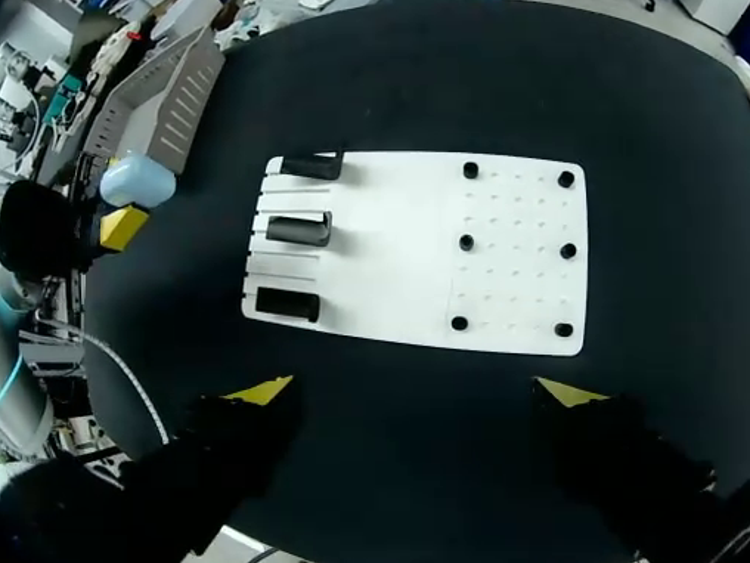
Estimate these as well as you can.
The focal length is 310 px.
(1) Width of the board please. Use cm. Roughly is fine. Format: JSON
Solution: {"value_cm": 16}
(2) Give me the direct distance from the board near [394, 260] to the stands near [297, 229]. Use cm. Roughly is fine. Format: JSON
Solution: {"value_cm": 8}
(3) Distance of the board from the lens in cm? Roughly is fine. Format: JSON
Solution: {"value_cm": 24}
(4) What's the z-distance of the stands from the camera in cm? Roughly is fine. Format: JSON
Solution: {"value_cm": 23}
